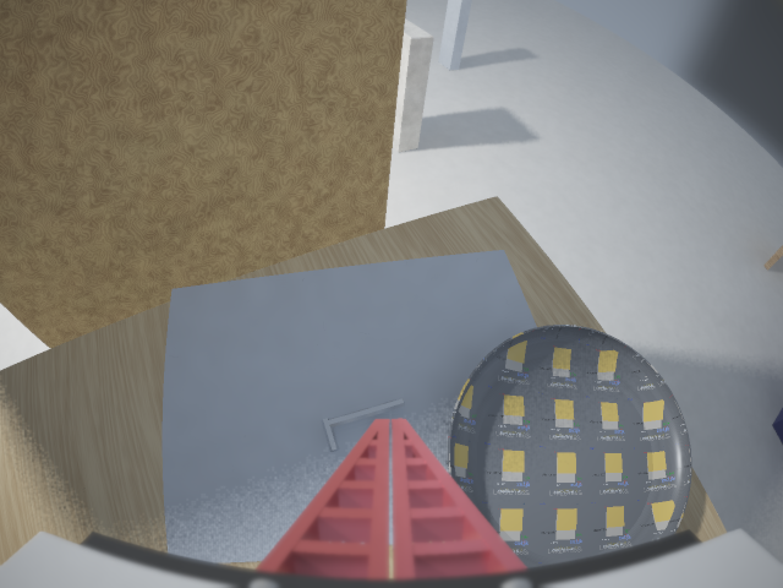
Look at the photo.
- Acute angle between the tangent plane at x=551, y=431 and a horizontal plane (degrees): 0
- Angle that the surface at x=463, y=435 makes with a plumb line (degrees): 59
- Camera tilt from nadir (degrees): 34
